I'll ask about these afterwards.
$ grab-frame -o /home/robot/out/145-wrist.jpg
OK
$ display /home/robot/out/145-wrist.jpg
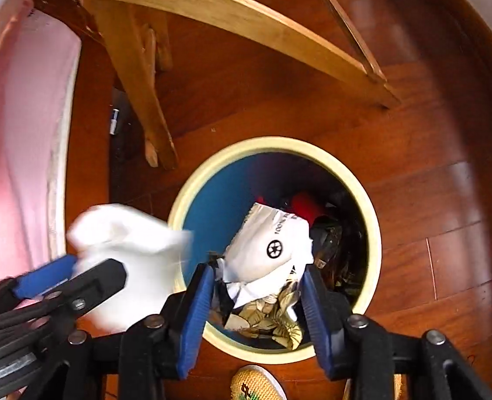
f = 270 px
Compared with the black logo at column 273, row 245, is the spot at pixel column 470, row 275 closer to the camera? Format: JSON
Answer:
{"result": false}
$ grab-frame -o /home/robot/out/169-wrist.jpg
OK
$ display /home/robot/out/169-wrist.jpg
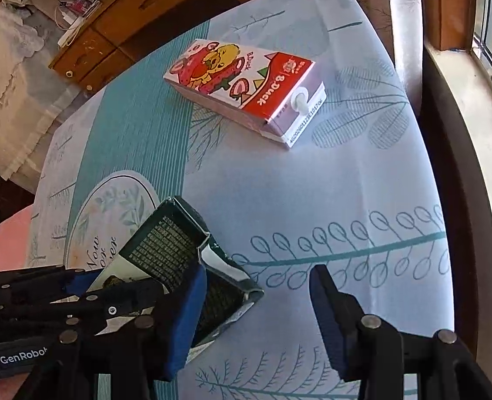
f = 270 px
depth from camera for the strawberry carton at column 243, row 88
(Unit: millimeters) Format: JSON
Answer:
{"result_mm": 164}
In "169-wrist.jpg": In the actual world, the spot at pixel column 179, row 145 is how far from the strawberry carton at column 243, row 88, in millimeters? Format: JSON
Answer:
{"result_mm": 99}
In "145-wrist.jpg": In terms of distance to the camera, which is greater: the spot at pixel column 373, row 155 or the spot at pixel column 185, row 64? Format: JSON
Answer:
{"result": "spot at pixel column 185, row 64"}
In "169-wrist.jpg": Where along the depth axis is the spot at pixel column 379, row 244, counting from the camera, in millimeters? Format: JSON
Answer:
{"result_mm": 133}
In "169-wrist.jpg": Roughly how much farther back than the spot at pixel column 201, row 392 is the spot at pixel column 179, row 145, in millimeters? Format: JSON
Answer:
{"result_mm": 85}
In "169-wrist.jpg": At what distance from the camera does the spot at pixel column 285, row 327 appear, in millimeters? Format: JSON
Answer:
{"result_mm": 144}
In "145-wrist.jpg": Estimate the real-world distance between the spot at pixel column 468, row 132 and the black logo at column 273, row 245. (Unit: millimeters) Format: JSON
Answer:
{"result_mm": 525}
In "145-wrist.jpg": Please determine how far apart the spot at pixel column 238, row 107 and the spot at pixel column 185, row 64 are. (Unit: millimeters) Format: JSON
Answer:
{"result_mm": 241}
